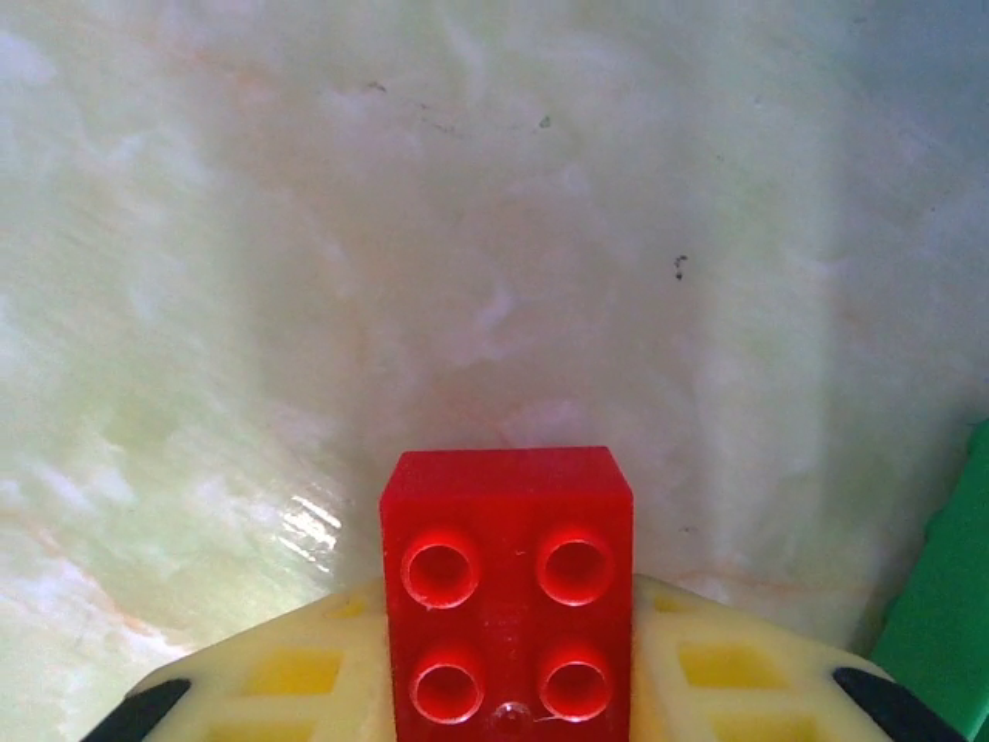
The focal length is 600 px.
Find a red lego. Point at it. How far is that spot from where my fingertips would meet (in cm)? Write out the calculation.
Where the fingertips would meet: at (510, 607), depth ≈ 9.3 cm
Red lego: at (510, 541), depth ≈ 7.4 cm
Forward = object depth − fingertip depth = 7.4 − 9.3 = -1.9 cm
Right of the fingertips ≈ 0.0 cm
Down from the fingertips ≈ -1.5 cm
Straight-line distance = √(forward² + right² + down²) = √((-1.9)² + 0.0² + (-1.5)²) = 2.4 cm
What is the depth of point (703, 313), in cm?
9.2
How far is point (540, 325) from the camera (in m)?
0.093
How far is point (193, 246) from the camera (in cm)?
9.1
